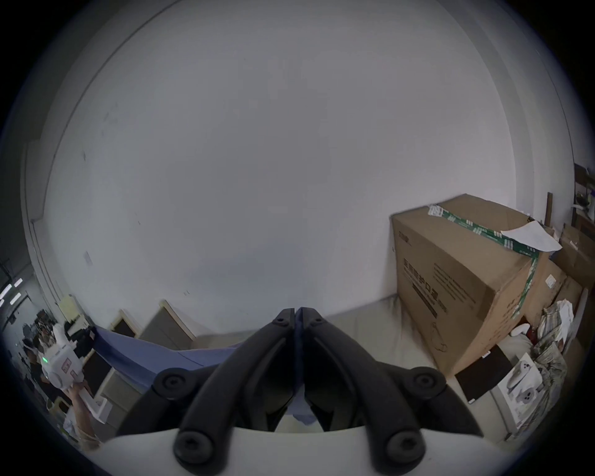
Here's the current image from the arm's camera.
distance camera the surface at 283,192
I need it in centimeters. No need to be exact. Approx. 74cm.
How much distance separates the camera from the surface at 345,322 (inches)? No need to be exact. Approx. 34in.
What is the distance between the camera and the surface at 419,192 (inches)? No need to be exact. Approx. 28in.
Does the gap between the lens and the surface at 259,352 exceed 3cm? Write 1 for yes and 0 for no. 1
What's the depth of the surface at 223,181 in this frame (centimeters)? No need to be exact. Approx. 72cm.
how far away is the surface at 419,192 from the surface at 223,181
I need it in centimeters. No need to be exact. Approx. 93cm.
